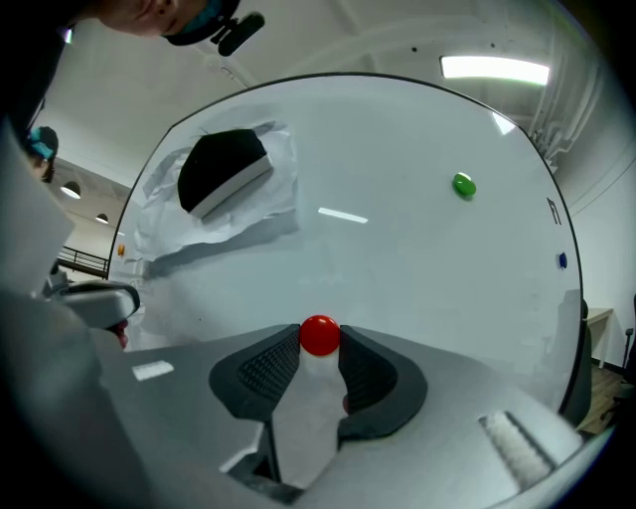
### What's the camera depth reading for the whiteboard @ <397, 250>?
12.0 centimeters

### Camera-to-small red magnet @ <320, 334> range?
10.2 centimeters

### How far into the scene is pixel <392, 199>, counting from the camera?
13.2 centimeters

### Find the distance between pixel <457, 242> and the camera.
11.5 centimeters

